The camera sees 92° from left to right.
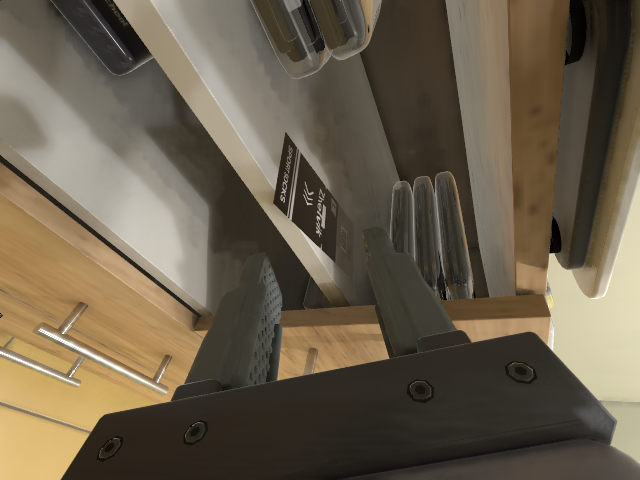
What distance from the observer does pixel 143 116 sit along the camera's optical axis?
0.974 feet

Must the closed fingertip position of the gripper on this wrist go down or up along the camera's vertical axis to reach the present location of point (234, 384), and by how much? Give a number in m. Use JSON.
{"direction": "down", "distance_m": 0.026}

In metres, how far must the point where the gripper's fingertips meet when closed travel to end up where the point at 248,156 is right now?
0.084

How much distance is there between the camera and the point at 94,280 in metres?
0.283

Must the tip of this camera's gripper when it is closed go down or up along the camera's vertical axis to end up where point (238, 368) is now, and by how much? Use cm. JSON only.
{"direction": "down", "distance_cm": 2.3}

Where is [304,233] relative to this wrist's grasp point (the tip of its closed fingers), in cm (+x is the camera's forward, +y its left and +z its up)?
(7.9, 1.2, 1.7)

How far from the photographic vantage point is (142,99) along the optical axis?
0.299 metres

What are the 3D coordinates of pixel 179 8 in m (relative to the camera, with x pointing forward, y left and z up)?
(0.151, 0.069, 0.113)

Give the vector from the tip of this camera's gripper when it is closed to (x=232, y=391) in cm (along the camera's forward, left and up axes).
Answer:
(-8.7, 1.9, -2.0)

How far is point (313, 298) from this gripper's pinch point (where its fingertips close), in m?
0.361

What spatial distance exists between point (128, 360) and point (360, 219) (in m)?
0.409

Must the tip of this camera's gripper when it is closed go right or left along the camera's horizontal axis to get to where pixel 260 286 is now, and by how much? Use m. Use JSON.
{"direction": "left", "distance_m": 0.024}

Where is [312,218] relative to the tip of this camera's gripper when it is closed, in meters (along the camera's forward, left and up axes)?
(0.094, 0.006, 0.030)

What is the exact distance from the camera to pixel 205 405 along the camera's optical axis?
0.064 m

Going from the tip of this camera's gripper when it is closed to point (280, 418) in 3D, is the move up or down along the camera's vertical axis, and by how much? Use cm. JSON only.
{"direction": "down", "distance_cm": 2.1}

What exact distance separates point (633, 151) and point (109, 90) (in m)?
0.350

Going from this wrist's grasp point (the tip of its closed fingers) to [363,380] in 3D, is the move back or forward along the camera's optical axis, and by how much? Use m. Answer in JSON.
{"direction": "back", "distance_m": 0.092}

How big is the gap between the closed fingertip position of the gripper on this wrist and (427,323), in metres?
0.077

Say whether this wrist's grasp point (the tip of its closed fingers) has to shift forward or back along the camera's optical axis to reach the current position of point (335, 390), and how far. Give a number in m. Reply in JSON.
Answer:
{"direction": "back", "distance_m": 0.093}

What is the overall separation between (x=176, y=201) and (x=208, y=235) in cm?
5.2
